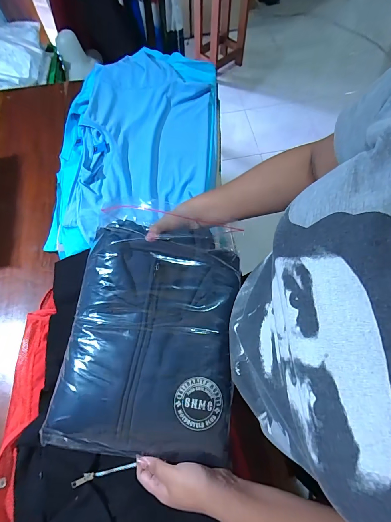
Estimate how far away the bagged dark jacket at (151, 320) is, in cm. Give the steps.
Opposite edges: (131, 204), (131, 457)
Physical size ≈ 37.5 cm
Apparent size = 457 − 204 = 253 px
Focal length ≈ 280 px
Depth = focal length × physical size / apparent size = 280 × 37.5 / 253 = 41.5 cm
